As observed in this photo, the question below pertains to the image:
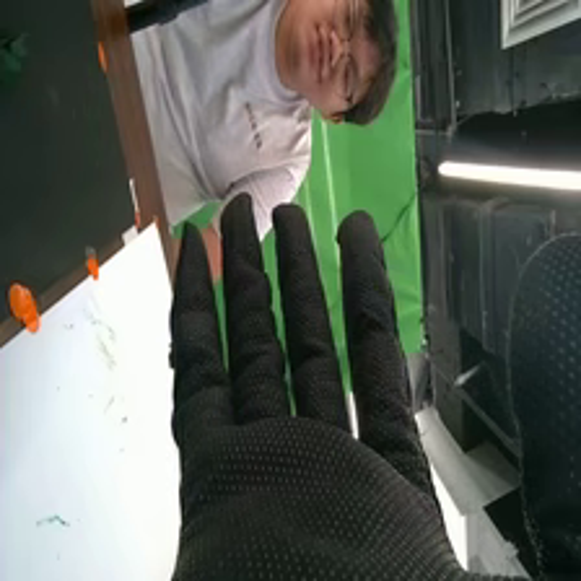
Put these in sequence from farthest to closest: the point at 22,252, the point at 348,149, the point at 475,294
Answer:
1. the point at 475,294
2. the point at 348,149
3. the point at 22,252

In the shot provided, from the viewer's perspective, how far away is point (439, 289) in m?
2.281

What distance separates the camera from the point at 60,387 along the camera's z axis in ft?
0.657

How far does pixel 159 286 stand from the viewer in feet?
1.318

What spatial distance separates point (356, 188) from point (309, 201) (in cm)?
21.7

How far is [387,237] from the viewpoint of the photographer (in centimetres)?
136.4

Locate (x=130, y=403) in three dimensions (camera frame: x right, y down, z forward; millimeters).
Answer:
(-159, 63, 285)

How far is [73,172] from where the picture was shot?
25.0 cm

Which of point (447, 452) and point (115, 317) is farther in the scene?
point (447, 452)

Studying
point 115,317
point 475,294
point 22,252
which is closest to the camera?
point 22,252

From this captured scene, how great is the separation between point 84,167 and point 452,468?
105.19 inches

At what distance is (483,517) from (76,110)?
2.570 meters

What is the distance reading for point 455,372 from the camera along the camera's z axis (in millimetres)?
2260

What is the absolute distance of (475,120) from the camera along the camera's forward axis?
188.7cm

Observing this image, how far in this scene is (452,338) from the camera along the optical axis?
223.5cm

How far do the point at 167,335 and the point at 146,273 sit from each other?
0.061m

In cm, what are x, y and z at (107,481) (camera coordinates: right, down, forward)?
(-14.9, 8.7, 23.3)

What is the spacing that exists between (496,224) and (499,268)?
0.157m

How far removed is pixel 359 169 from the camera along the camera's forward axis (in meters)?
1.318

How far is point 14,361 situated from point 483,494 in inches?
103.19

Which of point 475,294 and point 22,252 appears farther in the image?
point 475,294

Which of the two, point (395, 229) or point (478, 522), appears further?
point (478, 522)

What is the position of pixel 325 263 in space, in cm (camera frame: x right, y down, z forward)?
(14.6, -6.5, 133.7)
